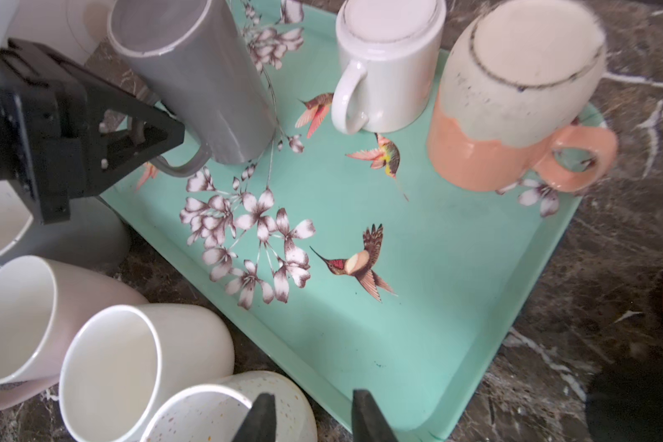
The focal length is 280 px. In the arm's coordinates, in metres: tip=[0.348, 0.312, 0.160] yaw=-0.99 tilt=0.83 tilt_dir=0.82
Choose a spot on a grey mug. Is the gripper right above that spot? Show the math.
Grey mug: at (176, 38)
Going straight down, the gripper lands at: (354, 373)
Error right in the image ~ -0.080 m
Error up in the image ~ 0.179 m
Image right, in the arm's axes = (cos(yaw), sin(yaw)) = (cos(-0.99), sin(-0.99)) = (0.549, -0.836)
Image up, in the arm's axes = (-sin(yaw), cos(yaw)) = (0.836, 0.549)
Move = error right * image right + error up * image up = -0.080 * (0.549, -0.836) + 0.179 * (0.836, 0.549) = (0.106, 0.165) m
Goal = tip + move = (0.348, 0.312) + (0.106, 0.165) = (0.454, 0.477) m
Length of the move = sqrt(0.106**2 + 0.165**2) = 0.196 m
Lined up (within 0.02 m)? 0.196 >= 0.02, so no
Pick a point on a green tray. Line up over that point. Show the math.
Green tray: at (469, 246)
Going straight down, the gripper lands at: (354, 373)
Error right in the image ~ 0.098 m
Error up in the image ~ 0.091 m
Image right, in the arm's axes = (cos(yaw), sin(yaw)) = (cos(-0.99), sin(-0.99)) = (0.549, -0.836)
Image up, in the arm's axes = (-sin(yaw), cos(yaw)) = (0.836, 0.549)
Move = error right * image right + error up * image up = 0.098 * (0.549, -0.836) + 0.091 * (0.836, 0.549) = (0.130, -0.032) m
Goal = tip + move = (0.348, 0.312) + (0.130, -0.032) = (0.478, 0.280) m
Length of the move = sqrt(0.130**2 + (-0.032)**2) = 0.134 m
Lined up to begin with (within 0.02 m)? 0.134 >= 0.02, so no
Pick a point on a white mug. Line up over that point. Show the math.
White mug: at (387, 30)
Going straight down, the gripper lands at: (354, 373)
Error right in the image ~ 0.045 m
Error up in the image ~ 0.223 m
Image right, in the arm's axes = (cos(yaw), sin(yaw)) = (cos(-0.99), sin(-0.99)) = (0.549, -0.836)
Image up, in the arm's axes = (-sin(yaw), cos(yaw)) = (0.836, 0.549)
Move = error right * image right + error up * image up = 0.045 * (0.549, -0.836) + 0.223 * (0.836, 0.549) = (0.211, 0.085) m
Goal = tip + move = (0.348, 0.312) + (0.211, 0.085) = (0.559, 0.397) m
Length of the move = sqrt(0.211**2 + 0.085**2) = 0.227 m
Lined up to begin with (within 0.02 m)? 0.227 >= 0.02, so no
